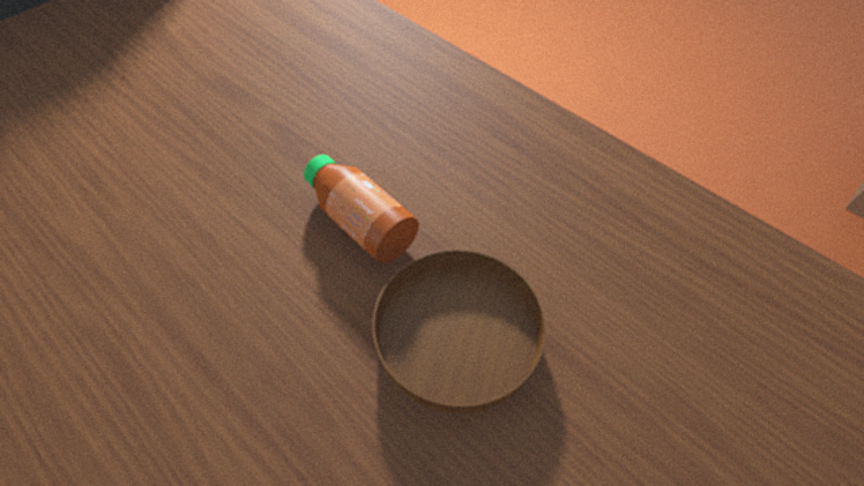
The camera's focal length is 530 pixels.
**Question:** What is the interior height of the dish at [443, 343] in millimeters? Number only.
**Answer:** 20

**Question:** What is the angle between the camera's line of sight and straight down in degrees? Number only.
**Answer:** 35

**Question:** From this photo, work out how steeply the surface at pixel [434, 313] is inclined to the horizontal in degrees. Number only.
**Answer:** 0

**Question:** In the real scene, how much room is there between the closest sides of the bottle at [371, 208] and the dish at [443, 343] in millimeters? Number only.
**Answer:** 23

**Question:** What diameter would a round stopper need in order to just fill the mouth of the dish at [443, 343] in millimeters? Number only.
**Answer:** 123

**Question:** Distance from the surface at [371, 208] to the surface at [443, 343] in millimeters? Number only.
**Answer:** 120

